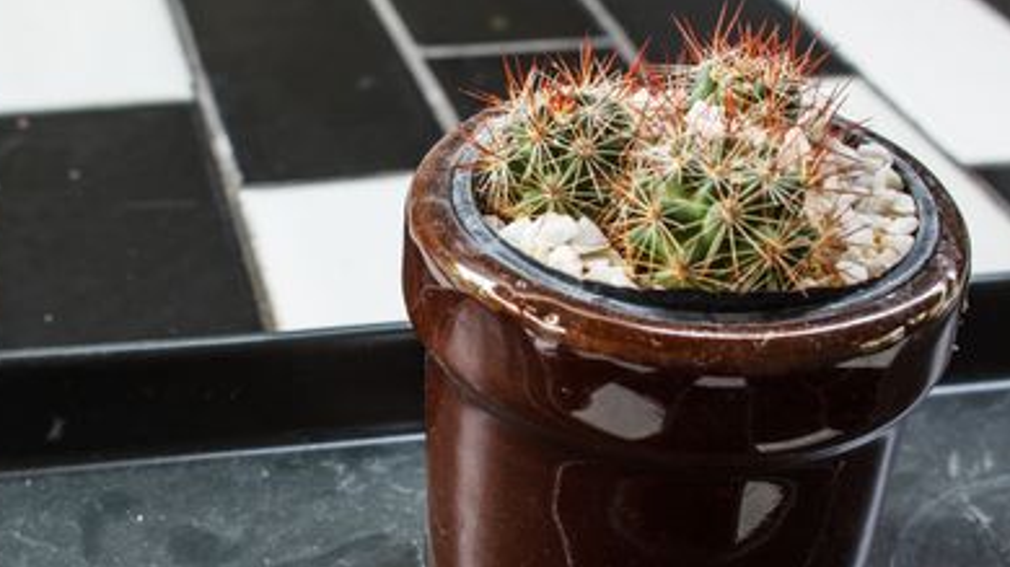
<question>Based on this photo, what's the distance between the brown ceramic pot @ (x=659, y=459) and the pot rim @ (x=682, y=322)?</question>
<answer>2.4 cm</answer>
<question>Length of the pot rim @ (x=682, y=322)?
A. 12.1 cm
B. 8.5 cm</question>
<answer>B</answer>
